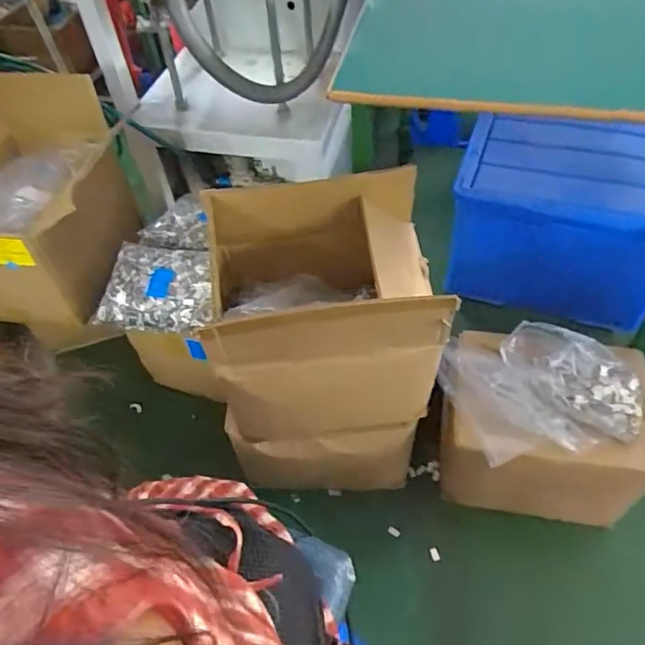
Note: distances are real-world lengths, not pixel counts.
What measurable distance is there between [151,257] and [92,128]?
311 mm

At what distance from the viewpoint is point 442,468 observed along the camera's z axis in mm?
989

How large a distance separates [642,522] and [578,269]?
630mm

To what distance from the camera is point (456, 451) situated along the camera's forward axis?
3.030 ft

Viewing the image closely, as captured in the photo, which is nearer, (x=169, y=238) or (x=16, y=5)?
(x=169, y=238)

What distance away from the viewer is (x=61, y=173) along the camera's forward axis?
106.1cm

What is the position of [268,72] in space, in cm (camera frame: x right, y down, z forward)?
(-14.5, -67.2, 144.9)

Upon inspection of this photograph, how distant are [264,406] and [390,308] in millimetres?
276

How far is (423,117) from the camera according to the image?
1.655m

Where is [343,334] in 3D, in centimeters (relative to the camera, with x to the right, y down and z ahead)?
(2.7, 1.5, 69.8)

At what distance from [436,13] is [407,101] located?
69.9 centimetres

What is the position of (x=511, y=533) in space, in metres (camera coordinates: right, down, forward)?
(0.483, 0.537, 1.374)

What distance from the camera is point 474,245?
3.605 ft

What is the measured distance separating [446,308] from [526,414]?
13.93 inches

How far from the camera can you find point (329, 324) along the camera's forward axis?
67.7cm

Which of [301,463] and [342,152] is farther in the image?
[342,152]

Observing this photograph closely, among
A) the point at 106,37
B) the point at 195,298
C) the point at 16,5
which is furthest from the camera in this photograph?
the point at 16,5

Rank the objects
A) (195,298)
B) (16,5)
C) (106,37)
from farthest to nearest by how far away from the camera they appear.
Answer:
(16,5)
(106,37)
(195,298)

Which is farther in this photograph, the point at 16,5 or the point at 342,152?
the point at 16,5

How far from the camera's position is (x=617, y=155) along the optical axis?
3.335 ft

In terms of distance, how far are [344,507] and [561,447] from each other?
0.433m

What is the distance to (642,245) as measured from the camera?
0.958 m

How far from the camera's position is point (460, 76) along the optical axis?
149.6cm
